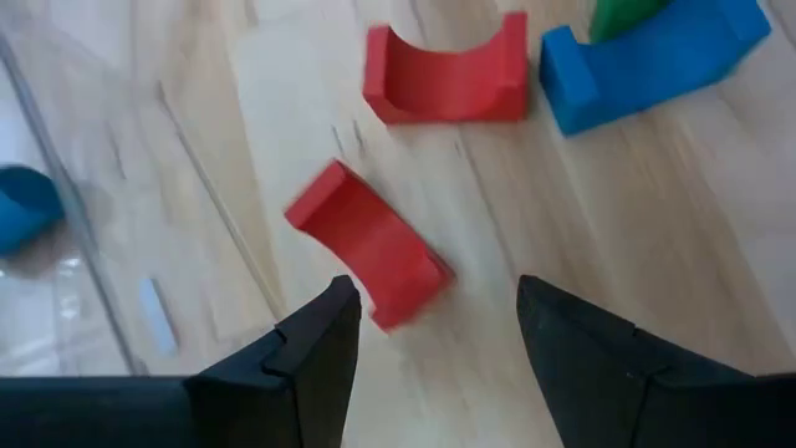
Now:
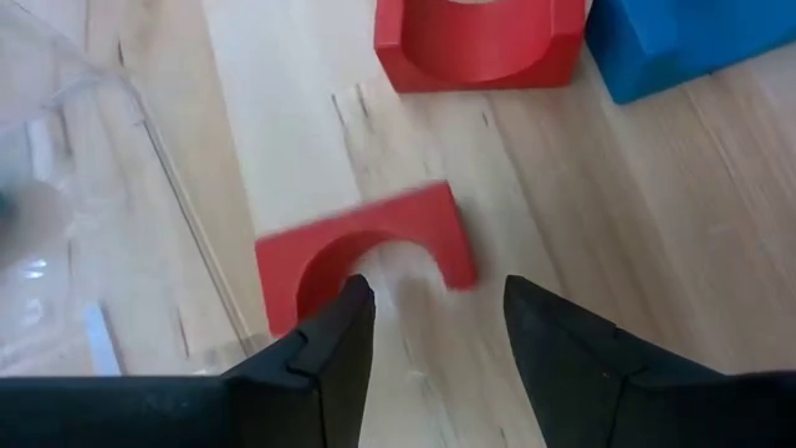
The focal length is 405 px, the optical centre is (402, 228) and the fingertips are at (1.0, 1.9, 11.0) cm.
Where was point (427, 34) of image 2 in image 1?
[407, 81]
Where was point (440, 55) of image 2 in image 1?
[419, 97]
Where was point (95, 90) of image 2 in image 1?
[137, 109]
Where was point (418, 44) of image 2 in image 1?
[399, 89]
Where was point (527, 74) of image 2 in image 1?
[487, 113]
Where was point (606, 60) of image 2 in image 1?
[554, 100]
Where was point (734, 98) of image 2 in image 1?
[658, 132]
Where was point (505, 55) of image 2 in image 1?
[470, 98]
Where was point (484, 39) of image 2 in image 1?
[454, 84]
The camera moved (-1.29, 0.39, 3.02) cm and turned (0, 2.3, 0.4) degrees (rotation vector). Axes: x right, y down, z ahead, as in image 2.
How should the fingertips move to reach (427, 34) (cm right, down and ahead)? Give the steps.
Same point in image 1: (407, 81)
Lens distortion: small
With the camera's turn undone = (407, 81) rotated by (0, -2.3, -0.4) degrees = (390, 81)
Shift in y = 81 - 34 = 47 px
Pixels from centre = 81 - 228 = -147 px
Depth = (focal length × move down - pixels from centre × move ahead) / shift = (405 × 0.39 - (-147) × 3.02) / 47 = (157.95 - (-443.94)) / 47 = 601.89 / 47 = 12.8 cm
Right of the camera = (x - centre x) × depth / focal length = (427 - 402) × 12.8 / 405 = 0.8 cm
Down from the camera = (y - centre y) × depth / focal length = (34 - 228) × 12.8 / 405 = -6.1 cm
Offset = (right, down, depth) - fingertips = (0.8, -6.1, 12.8) - (1.0, 1.9, 11.0) = (-0.2, -8.0, 1.8) cm
Would the fingertips close on that exact spot? no
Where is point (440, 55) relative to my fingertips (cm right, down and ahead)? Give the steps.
Same point in image 1: (419, 97)
Lens distortion: small
With the camera's turn undone = (419, 97) rotated by (0, -2.3, -0.4) degrees = (402, 97)
Shift in y = 97 - 55 = 42 px
Pixels from centre = 97 - 228 = -131 px
Depth = (focal length × move down - pixels from centre × move ahead) / shift = (405 × 0.39 - (-131) × 3.02) / 42 = (157.95 - (-395.62)) / 42 = 553.57 / 42 = 13.2 cm
Right of the camera = (x - centre x) × depth / focal length = (440 - 402) × 13.2 / 405 = 1.2 cm
Down from the camera = (y - centre y) × depth / focal length = (55 - 228) × 13.2 / 405 = -5.6 cm
Offset = (right, down, depth) - fingertips = (1.2, -5.6, 13.2) - (1.0, 1.9, 11.0) = (0.2, -7.5, 2.2) cm
Would the fingertips close on that exact spot? no
